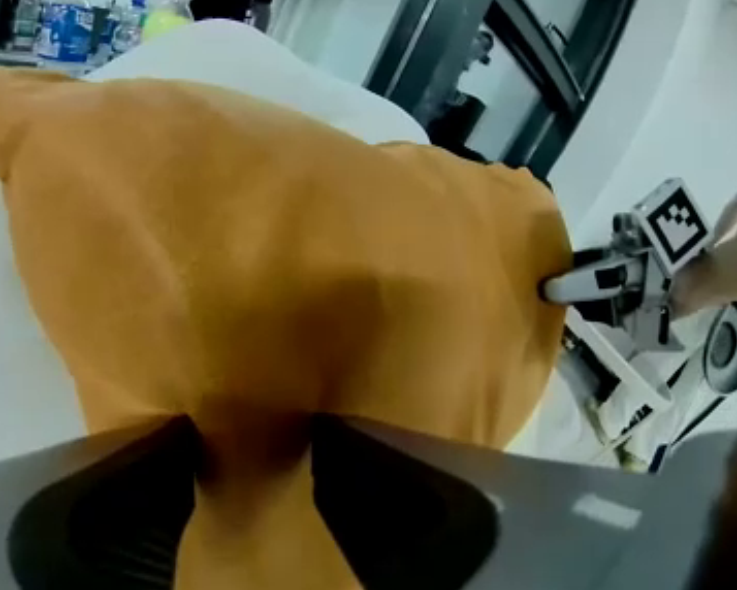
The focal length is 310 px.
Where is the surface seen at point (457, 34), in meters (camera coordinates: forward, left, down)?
(0.669, -0.269, -0.641)

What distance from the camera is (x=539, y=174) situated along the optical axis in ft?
4.698

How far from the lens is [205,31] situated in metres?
0.182

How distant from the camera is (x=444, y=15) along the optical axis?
0.673 metres

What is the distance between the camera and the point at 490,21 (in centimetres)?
85.8

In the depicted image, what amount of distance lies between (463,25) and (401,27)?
0.213 meters

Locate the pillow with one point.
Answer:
(269, 246)

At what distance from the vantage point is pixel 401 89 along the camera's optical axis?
0.792 meters

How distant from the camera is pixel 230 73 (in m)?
0.203

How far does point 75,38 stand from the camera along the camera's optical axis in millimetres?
181

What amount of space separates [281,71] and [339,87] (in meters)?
0.079

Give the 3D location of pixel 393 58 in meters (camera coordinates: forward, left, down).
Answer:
(0.808, -0.114, -0.688)

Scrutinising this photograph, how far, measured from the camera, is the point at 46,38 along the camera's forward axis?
0.159 meters
